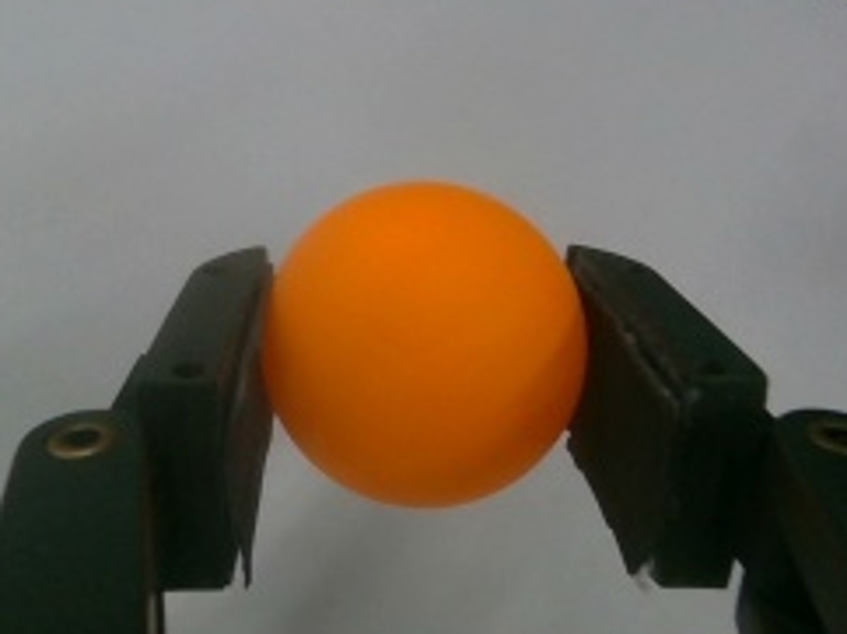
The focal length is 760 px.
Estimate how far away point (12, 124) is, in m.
0.204
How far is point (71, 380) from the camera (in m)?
0.163
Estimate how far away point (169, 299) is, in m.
0.181
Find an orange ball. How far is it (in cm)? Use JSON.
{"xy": [421, 352], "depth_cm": 7.1}
